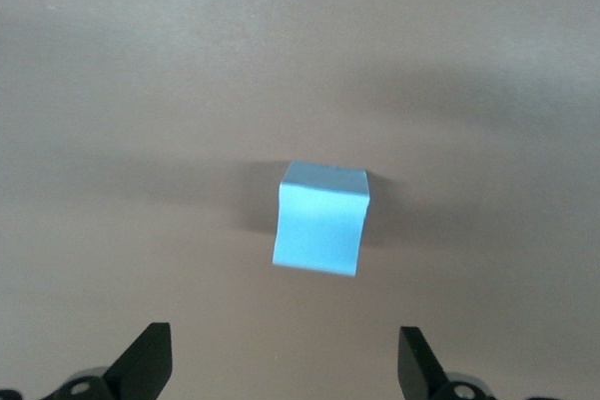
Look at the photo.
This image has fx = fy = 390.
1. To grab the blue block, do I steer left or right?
Right.
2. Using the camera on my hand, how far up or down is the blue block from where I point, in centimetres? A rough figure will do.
I'd say 4 cm up.
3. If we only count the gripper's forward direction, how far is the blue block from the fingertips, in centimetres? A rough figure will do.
10 cm ahead.
